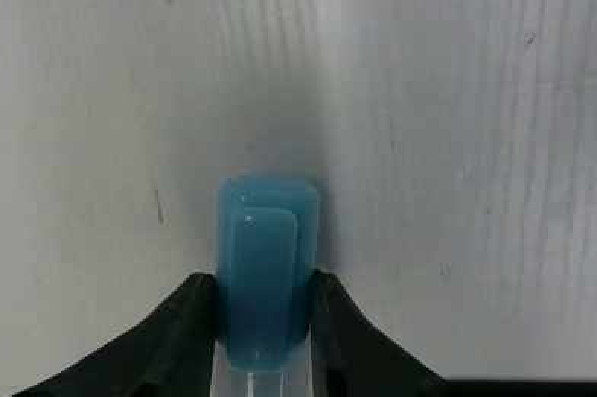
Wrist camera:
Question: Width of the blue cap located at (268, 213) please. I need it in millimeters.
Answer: 22mm

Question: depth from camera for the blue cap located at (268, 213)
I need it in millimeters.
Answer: 132mm

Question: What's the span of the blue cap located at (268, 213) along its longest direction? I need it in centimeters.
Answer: 4.6cm

